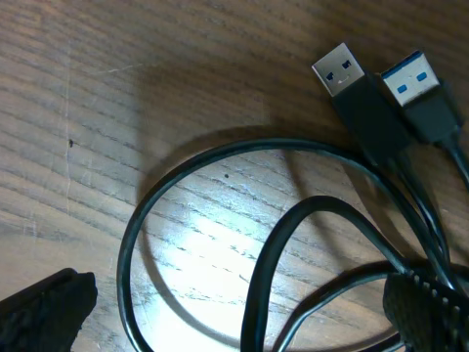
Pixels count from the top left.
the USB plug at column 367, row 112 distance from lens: 10cm
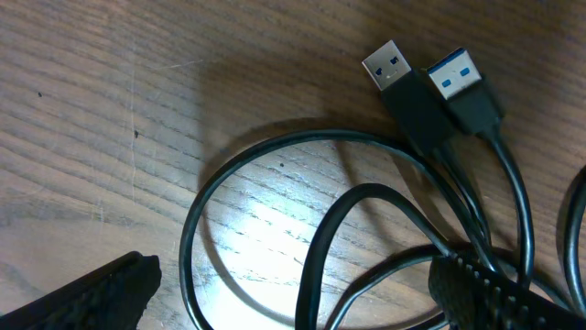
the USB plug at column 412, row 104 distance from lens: 10cm
